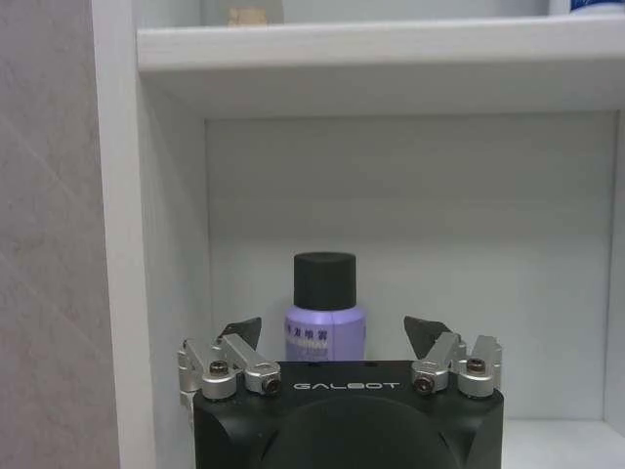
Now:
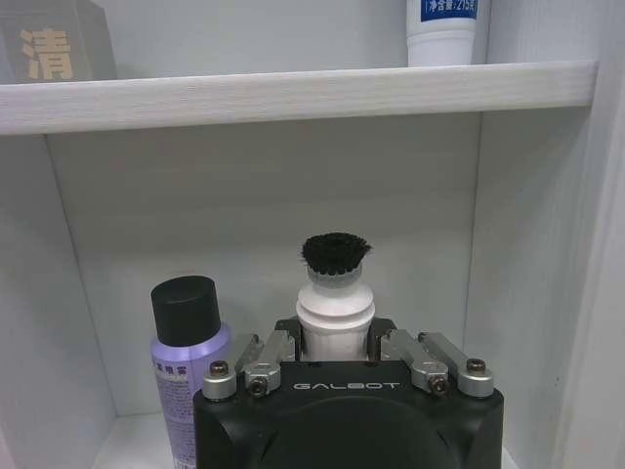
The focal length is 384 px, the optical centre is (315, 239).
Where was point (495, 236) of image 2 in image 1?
out of view
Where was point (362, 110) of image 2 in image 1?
[544, 58]
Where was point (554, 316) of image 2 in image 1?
out of view
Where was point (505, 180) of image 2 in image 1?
out of view
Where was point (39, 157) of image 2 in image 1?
[200, 135]
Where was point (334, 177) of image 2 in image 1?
[464, 174]
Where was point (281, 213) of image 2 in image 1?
[409, 207]
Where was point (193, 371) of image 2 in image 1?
[334, 337]
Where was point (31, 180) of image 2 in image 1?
[194, 149]
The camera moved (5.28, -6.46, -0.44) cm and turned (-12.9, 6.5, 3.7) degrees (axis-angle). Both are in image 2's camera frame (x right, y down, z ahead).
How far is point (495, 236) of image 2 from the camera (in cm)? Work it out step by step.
In image 1: out of view, so can't triangulate
Depth by eye ≈ 23.7 cm
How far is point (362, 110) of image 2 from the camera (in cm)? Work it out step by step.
In image 1: (544, 58)
Lens distortion: small
Without the rotation = (544, 58) rotated by (12.9, -6.5, -3.7) degrees = (501, -61)
Disparity in y = -61 - 110 = -171 px
Pixels from centre = -61 - 239 = -300 px
Depth = (focal length × move down - pixels from centre × move ahead) / disparity = (384 × (-6.46) - (-300) × (-0.44)) / (-171) = (-2480.64 - 132) / (-171) = -2612.64 / (-171) = 15.3 cm
